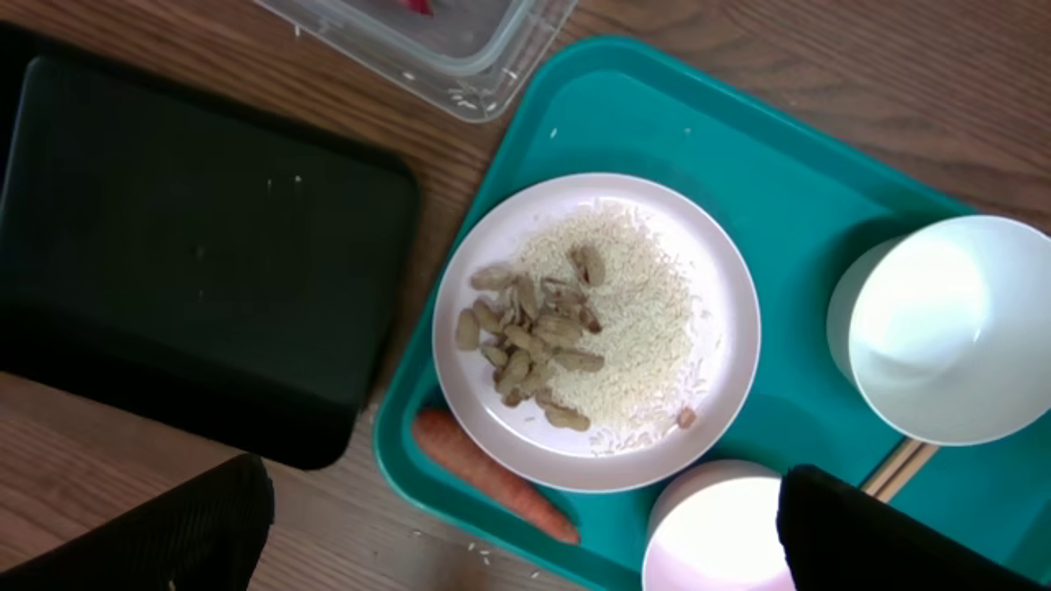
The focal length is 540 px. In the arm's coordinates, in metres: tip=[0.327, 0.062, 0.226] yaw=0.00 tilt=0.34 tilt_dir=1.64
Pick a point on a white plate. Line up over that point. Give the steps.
White plate: pixel (552, 453)
Going straight down, the gripper lands at: (532, 314)
Offset right in the image ≈ 0.014 m
Offset up in the image ≈ -0.091 m
Image right, in the arm's axes = (cos(yaw), sin(yaw)) = (cos(0.00), sin(0.00)) = (1.000, 0.000)
Image up, in the arm's axes = (-sin(yaw), cos(yaw)) = (0.000, 1.000)
Move = offset right * image right + offset up * image up = 0.014 * (1.000, 0.000) + (-0.091) * (0.000, 1.000) = (0.014, -0.091) m
Goal = tip + move = (0.327, 0.062) + (0.014, -0.091) = (0.341, -0.029) m
Distance to move = sqrt(0.014^2 + (-0.091)^2) = 0.092 m
Already lined up (within 0.02 m)? 0.092 >= 0.02, so no
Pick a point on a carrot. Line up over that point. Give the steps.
Carrot: pixel (444, 440)
Going straight down, the gripper lands at: (532, 314)
Offset right in the image ≈ -0.050 m
Offset up in the image ≈ -0.076 m
Image right, in the arm's axes = (cos(yaw), sin(yaw)) = (cos(0.00), sin(0.00)) = (1.000, 0.000)
Image up, in the arm's axes = (-sin(yaw), cos(yaw)) = (0.000, 1.000)
Move = offset right * image right + offset up * image up = -0.050 * (1.000, 0.000) + (-0.076) * (0.000, 1.000) = (-0.050, -0.076) m
Goal = tip + move = (0.327, 0.062) + (-0.050, -0.076) = (0.277, -0.014) m
Distance to move = sqrt((-0.050)^2 + (-0.076)^2) = 0.091 m
Already lined up (within 0.02 m)? 0.091 >= 0.02, so no
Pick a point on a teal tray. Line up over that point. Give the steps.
Teal tray: pixel (626, 114)
Going straight down, the gripper lands at: (532, 314)
Offset right in the image ≈ 0.052 m
Offset up in the image ≈ 0.114 m
Image right, in the arm's axes = (cos(yaw), sin(yaw)) = (cos(0.00), sin(0.00)) = (1.000, 0.000)
Image up, in the arm's axes = (-sin(yaw), cos(yaw)) = (0.000, 1.000)
Move = offset right * image right + offset up * image up = 0.052 * (1.000, 0.000) + 0.114 * (0.000, 1.000) = (0.052, 0.114) m
Goal = tip + move = (0.327, 0.062) + (0.052, 0.114) = (0.379, 0.176) m
Distance to move = sqrt(0.052^2 + 0.114^2) = 0.125 m
Already lined up (within 0.02 m)? 0.125 >= 0.02, so no
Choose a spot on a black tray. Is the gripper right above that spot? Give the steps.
Black tray: pixel (209, 224)
Going straight down, the gripper lands at: (532, 314)
Offset right in the image ≈ -0.197 m
Offset up in the image ≈ 0.048 m
Image right, in the arm's axes = (cos(yaw), sin(yaw)) = (cos(0.00), sin(0.00)) = (1.000, 0.000)
Image up, in the arm's axes = (-sin(yaw), cos(yaw)) = (0.000, 1.000)
Move = offset right * image right + offset up * image up = -0.197 * (1.000, 0.000) + 0.048 * (0.000, 1.000) = (-0.197, 0.048) m
Goal = tip + move = (0.327, 0.062) + (-0.197, 0.048) = (0.130, 0.110) m
Distance to move = sqrt((-0.197)^2 + 0.048^2) = 0.203 m
Lined up (within 0.02 m)? 0.203 >= 0.02, so no
